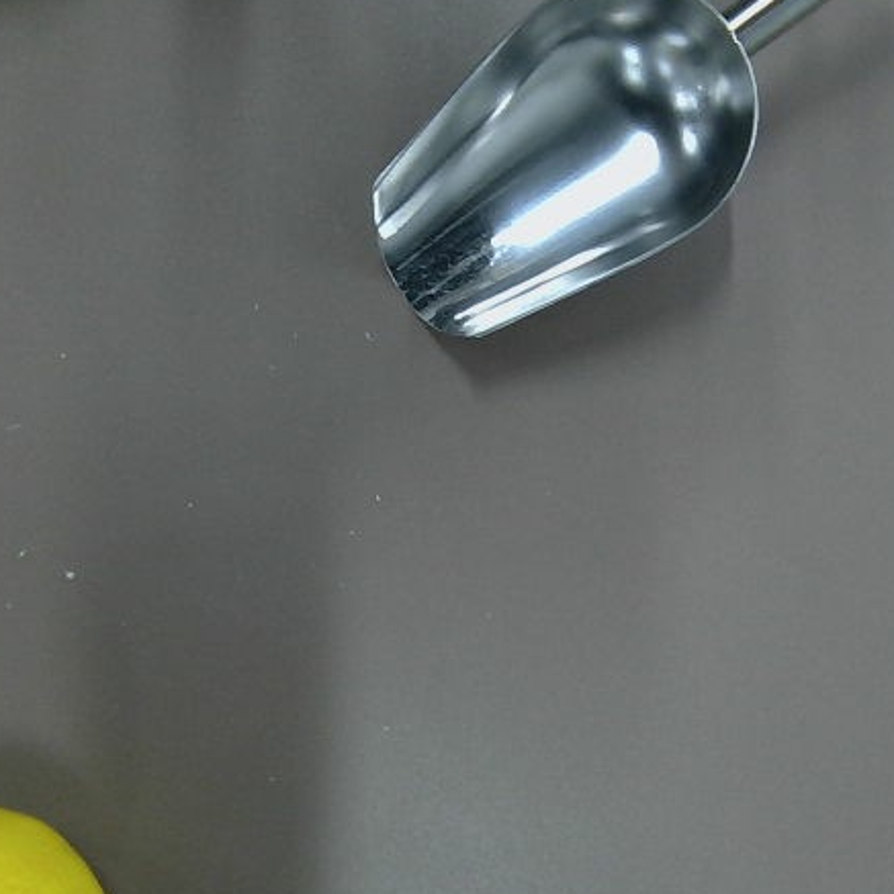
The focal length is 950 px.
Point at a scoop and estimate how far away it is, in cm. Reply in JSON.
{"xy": [579, 166], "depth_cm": 34.8}
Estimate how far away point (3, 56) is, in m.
0.363
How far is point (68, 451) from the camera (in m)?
0.357
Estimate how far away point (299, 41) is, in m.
0.369
